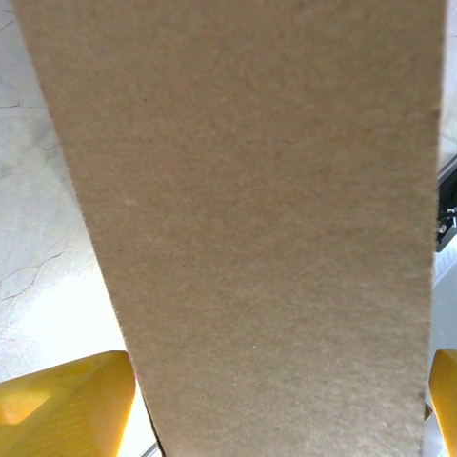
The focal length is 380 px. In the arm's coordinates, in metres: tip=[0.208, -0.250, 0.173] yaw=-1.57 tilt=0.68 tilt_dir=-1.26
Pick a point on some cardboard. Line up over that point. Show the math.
Cardboard: at (312, 102)
Where the gripper would land: (111, 236)
Gap right in the picture ≈ -0.012 m, after correcting for the viewing angle (in raw pixels, the point is right of the landing spot)
Gap up in the picture ≈ 0.062 m
Picture right, in the arm's axes = (cos(yaw), sin(yaw)) = (cos(-1.57), sin(-1.57)) = (0.001, -1.000)
Picture up, in the arm's axes = (-sin(yaw), cos(yaw)) = (1.000, 0.001)
Move = gap right × picture right + gap up × picture up = -0.012 × (0.001, -1.000) + 0.062 × (1.000, 0.001) = (0.062, 0.012) m
New position = tip + move = (0.208, -0.250) + (0.062, 0.012) = (0.270, -0.238) m
Distance to move = √(0.062² + 0.012²) = 0.063 m
Lined up already (within 0.02 m)? 0.063 ≥ 0.02, so no
